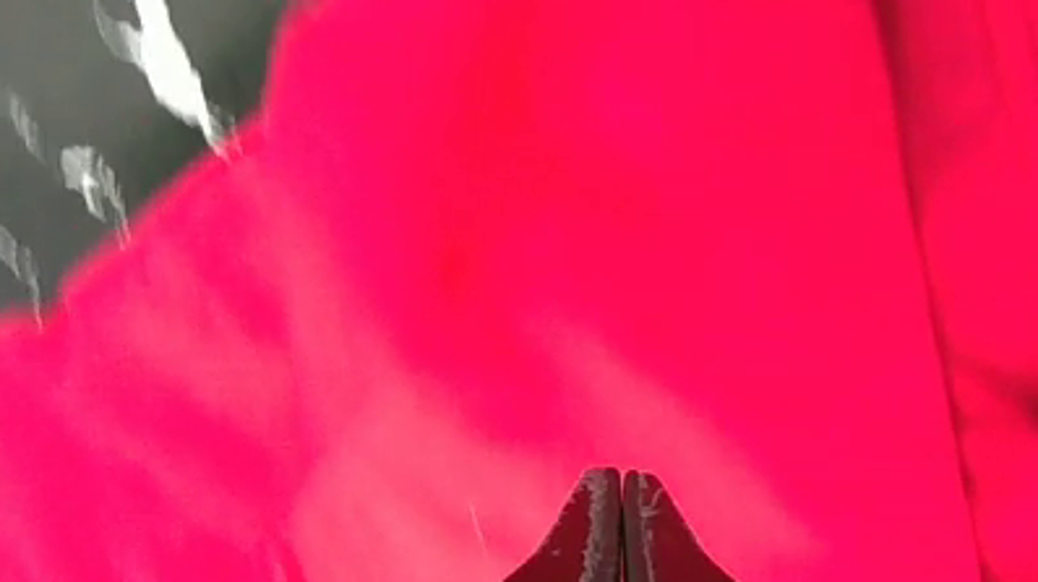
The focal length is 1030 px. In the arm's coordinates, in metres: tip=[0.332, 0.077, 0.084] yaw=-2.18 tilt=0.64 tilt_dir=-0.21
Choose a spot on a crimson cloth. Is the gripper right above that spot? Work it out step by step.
Crimson cloth: pixel (710, 152)
Spot straight below the gripper: (698, 390)
Error right in the picture ~ 0.000 m
Error up in the picture ~ 0.045 m
Picture right, in the arm's axes = (cos(yaw), sin(yaw)) = (cos(-2.18), sin(-2.18)) = (-0.572, -0.820)
Picture up, in the arm's axes = (-sin(yaw), cos(yaw)) = (0.820, -0.572)
Move = error right * picture right + error up * picture up = 0.000 * (-0.572, -0.820) + 0.045 * (0.820, -0.572) = (0.037, -0.026) m
Goal = tip + move = (0.332, 0.077) + (0.037, -0.026) = (0.369, 0.051) m
Length of the move = sqrt(0.037**2 + (-0.026)**2) = 0.045 m
Lined up (within 0.02 m)? 0.045 >= 0.02, so no
